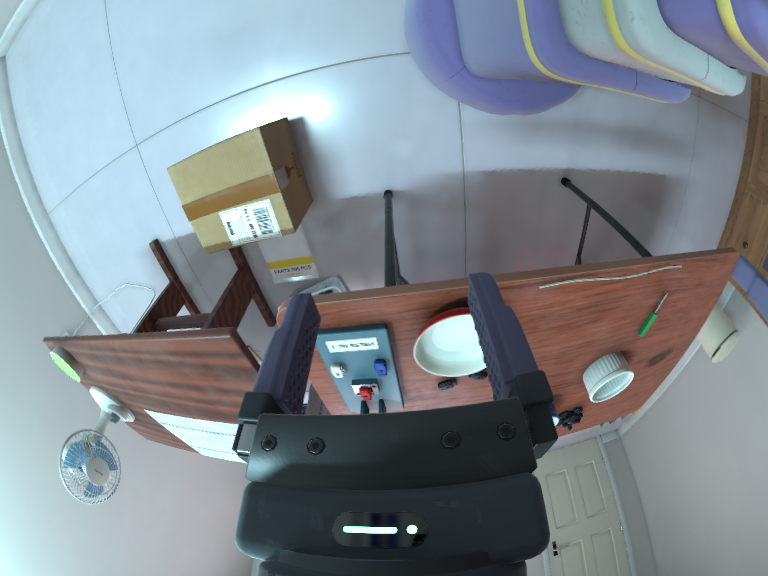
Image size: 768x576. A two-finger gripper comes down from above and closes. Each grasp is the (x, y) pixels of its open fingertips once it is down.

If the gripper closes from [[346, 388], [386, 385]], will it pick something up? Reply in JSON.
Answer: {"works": true}

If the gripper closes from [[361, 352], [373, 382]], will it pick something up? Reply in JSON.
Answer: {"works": false, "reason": "finger_hits_object"}

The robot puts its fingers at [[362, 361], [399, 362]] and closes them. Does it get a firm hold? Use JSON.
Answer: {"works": true}

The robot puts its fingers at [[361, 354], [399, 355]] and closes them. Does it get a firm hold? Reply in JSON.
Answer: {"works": false, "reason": "slips"}

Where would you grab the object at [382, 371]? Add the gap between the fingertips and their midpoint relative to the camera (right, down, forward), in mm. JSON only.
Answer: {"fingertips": [[366, 365], [395, 365]], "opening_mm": 36, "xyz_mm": [-4, 97, 359]}

